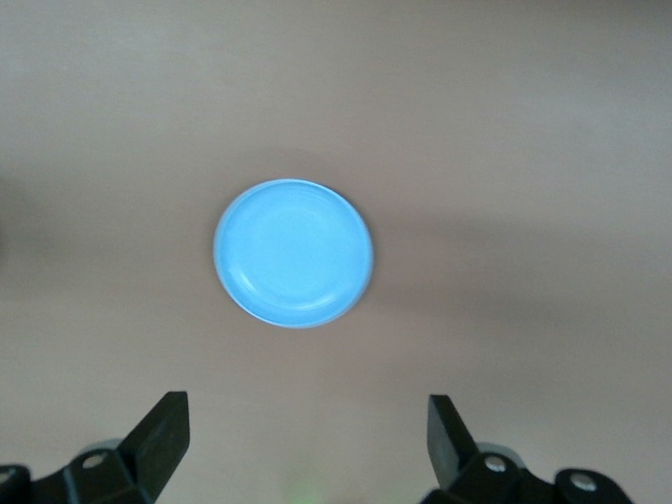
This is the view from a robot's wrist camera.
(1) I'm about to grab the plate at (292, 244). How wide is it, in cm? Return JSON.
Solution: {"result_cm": 20.2}
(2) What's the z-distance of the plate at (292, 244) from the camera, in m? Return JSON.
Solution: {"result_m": 0.534}
